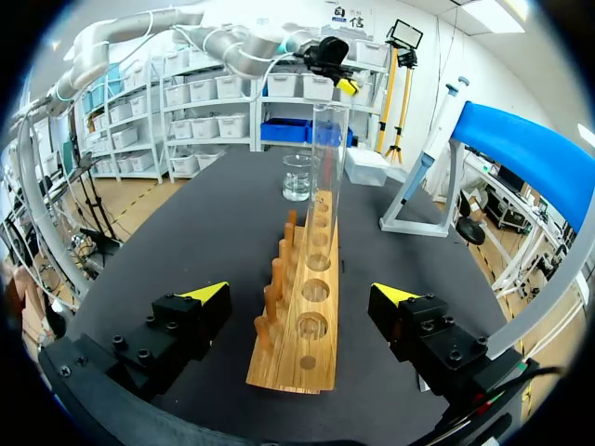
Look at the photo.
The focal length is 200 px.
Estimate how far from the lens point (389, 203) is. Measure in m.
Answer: Roughly 0.433 meters
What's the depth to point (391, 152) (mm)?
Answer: Roughly 1969 millimeters
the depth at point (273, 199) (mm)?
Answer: Roughly 417 millimeters
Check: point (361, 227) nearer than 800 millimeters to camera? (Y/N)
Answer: Y
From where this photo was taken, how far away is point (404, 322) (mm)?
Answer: Roughly 60 millimeters
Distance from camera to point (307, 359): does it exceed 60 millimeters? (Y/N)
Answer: Y
